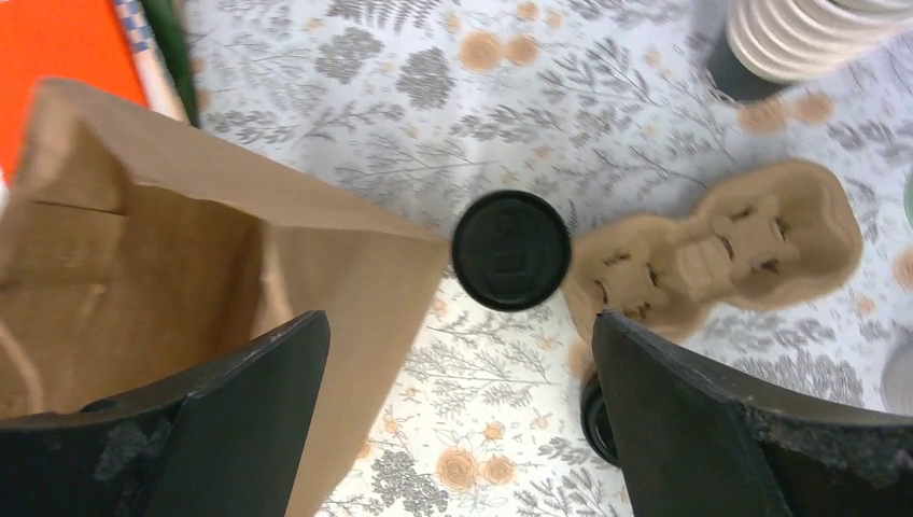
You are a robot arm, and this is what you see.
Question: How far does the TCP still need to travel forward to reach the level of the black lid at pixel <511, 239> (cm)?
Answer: 14.2cm

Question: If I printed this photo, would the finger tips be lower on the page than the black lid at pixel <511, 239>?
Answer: Yes

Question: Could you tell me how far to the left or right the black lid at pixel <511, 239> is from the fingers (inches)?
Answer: Right 1.4in

